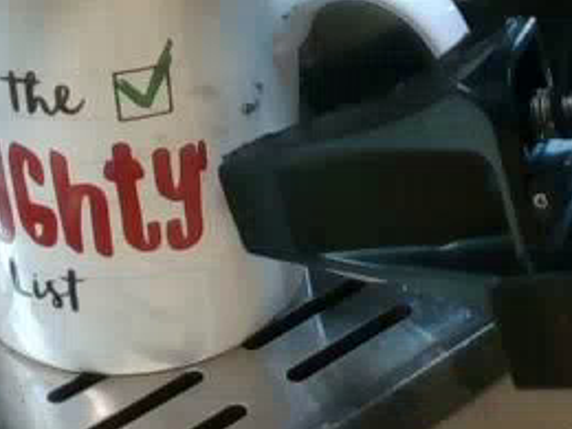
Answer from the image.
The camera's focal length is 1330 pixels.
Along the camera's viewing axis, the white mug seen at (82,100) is 0.256 meters out.
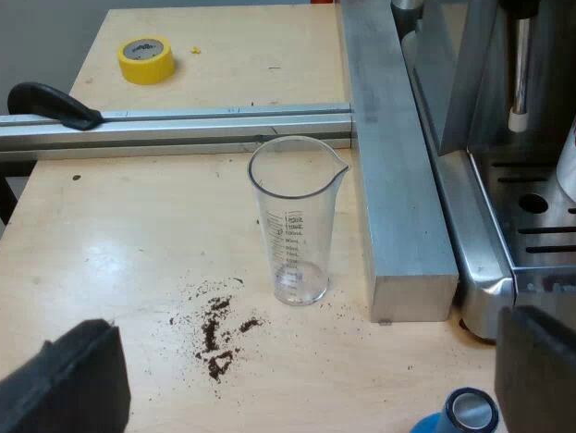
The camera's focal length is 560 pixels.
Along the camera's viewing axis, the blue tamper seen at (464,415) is 0.227 meters out.
